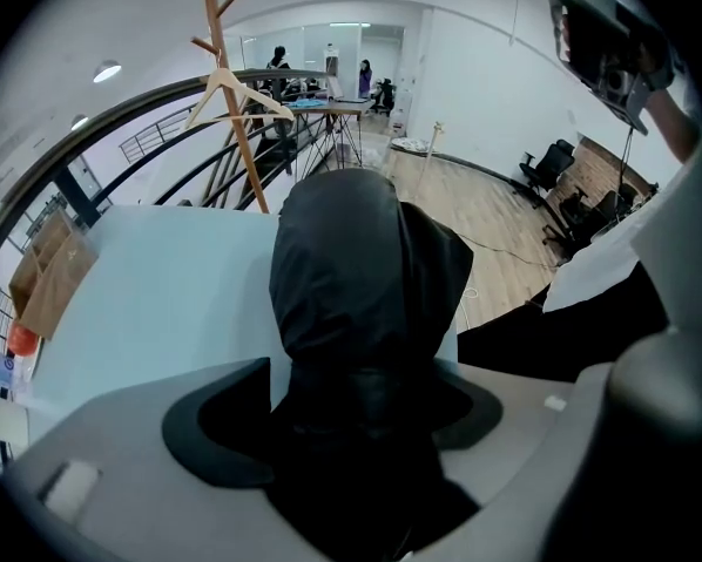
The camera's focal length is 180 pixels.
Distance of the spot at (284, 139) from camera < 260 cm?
Yes.
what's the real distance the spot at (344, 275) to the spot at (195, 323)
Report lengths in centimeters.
11.9 cm.
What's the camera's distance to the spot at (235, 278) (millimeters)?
126 mm.
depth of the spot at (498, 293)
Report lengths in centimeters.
90.6 cm.
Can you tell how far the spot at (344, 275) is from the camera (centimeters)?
9.3 cm.
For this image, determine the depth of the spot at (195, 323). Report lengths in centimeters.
10.5 cm.
